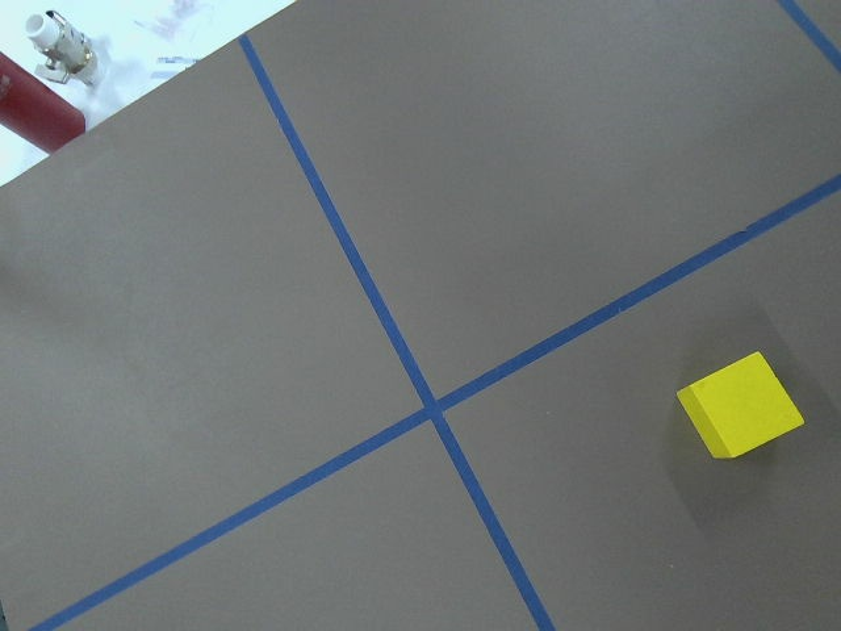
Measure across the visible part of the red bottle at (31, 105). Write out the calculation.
Physical size ≈ 6.0 cm
Edge pixels: (13, 131), (46, 86)
Apparent size = √((46 − 13)² + (131 − 86)²) = 56 px
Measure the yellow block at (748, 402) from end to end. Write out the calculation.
Physical size ≈ 6.0 cm
Edge pixels: (697, 429), (781, 386)
Apparent size = √((781 − 697)² + (429 − 386)²) = 94 px
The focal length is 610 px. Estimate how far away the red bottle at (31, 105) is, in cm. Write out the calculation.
Distance from the camera = focal length × physical size ÷ apparent size = 610 × 6.0 ÷ 56 = 65.4 cm
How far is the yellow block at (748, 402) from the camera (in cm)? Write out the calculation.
Distance from the camera = focal length × physical size ÷ apparent size = 610 × 6.0 ÷ 94 = 38.9 cm
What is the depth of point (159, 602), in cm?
48.6
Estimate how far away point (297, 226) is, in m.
0.531
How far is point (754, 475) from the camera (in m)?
0.422
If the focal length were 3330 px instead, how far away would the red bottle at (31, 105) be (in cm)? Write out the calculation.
Distance from the camera = focal length × physical size ÷ apparent size = 3330 × 6.0 ÷ 56 = 356.8 cm
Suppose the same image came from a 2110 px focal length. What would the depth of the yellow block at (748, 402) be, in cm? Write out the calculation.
Distance from the camera = focal length × physical size ÷ apparent size = 2110 × 6.0 ÷ 94 = 134.7 cm
